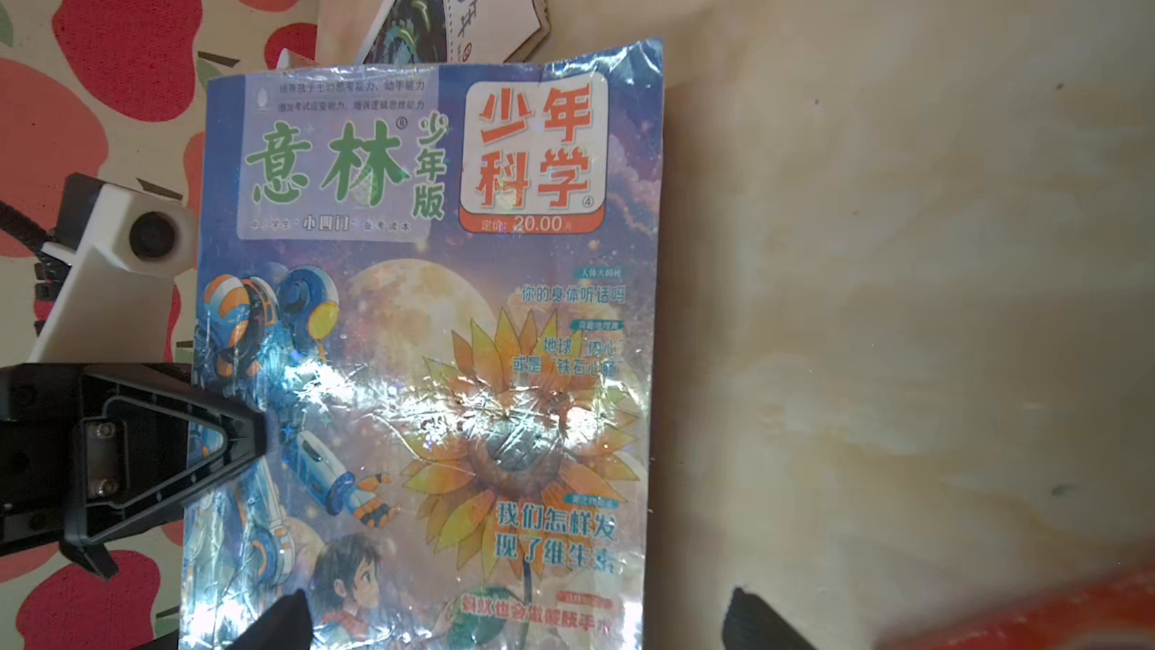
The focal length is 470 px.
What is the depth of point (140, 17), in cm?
55.3
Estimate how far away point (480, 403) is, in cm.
15.9
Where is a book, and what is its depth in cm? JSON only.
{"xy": [434, 399], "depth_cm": 16.3}
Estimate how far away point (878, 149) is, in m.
0.129
